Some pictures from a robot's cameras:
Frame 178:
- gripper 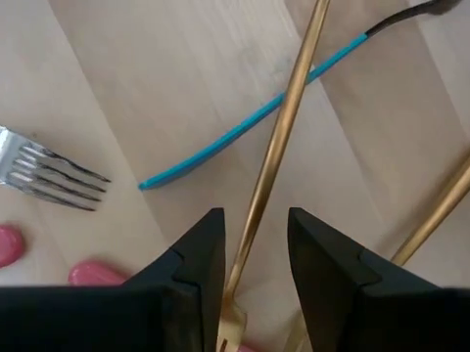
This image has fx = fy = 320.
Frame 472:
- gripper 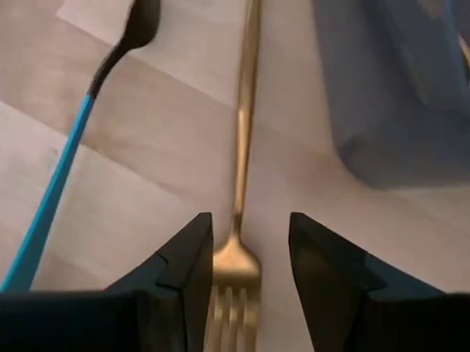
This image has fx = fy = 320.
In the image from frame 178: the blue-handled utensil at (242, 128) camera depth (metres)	0.135
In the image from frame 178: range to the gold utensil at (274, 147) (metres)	0.138
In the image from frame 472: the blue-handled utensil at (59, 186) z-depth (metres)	0.132
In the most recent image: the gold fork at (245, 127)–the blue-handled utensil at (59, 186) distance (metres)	0.085
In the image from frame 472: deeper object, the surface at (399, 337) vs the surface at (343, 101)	surface at (343, 101)
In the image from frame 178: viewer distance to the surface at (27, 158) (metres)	0.126
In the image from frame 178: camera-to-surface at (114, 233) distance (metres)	0.142
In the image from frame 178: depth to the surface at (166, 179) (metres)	0.138
